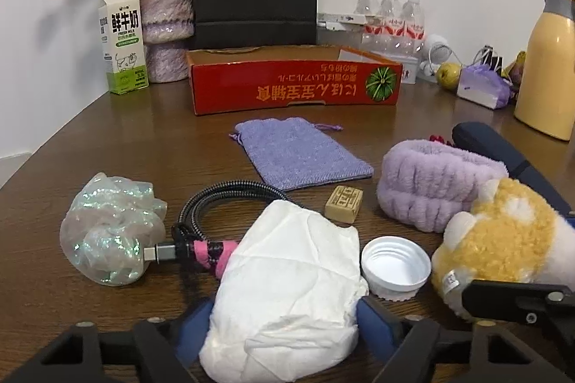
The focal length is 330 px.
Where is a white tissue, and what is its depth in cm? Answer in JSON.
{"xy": [282, 320], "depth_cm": 12.8}
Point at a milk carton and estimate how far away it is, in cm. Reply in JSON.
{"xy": [120, 13], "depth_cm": 48.7}
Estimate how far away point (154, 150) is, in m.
0.333
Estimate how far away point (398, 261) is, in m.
0.176
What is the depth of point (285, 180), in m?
0.269
